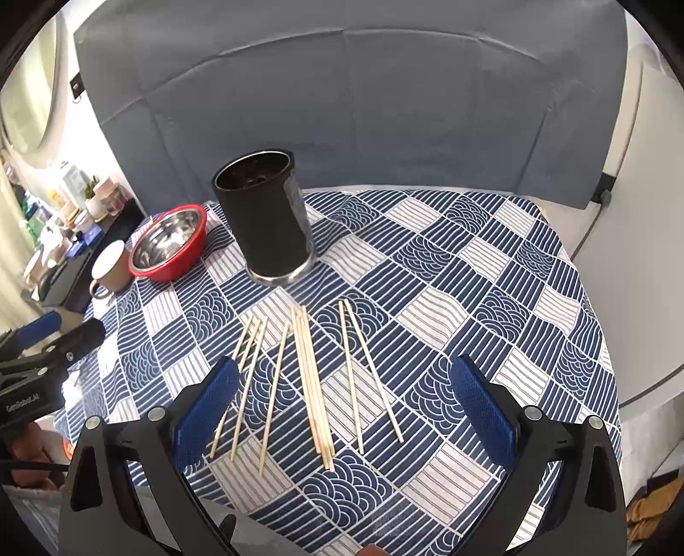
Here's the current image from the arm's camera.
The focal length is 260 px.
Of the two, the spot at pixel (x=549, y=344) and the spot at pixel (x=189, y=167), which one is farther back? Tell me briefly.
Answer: The spot at pixel (x=189, y=167) is further away.
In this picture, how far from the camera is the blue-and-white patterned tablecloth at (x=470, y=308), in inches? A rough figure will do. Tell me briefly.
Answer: I'd say 13 in.
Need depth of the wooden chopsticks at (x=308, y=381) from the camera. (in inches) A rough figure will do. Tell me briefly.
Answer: 11 in from the camera.
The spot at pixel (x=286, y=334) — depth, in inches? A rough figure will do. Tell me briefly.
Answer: It's roughly 13 in from the lens.
